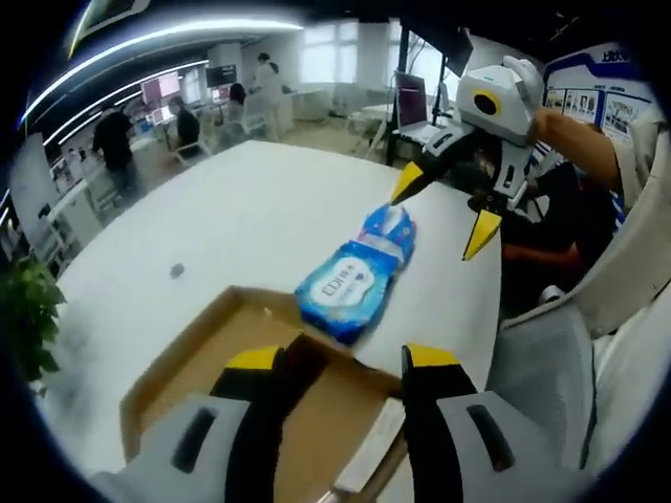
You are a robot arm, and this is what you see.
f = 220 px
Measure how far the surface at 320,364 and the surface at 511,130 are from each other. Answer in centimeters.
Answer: approximately 34.4 centimetres
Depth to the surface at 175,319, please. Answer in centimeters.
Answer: approximately 29.8 centimetres
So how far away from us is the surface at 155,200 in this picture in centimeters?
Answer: approximately 58.8 centimetres
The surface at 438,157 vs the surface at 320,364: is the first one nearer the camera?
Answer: yes
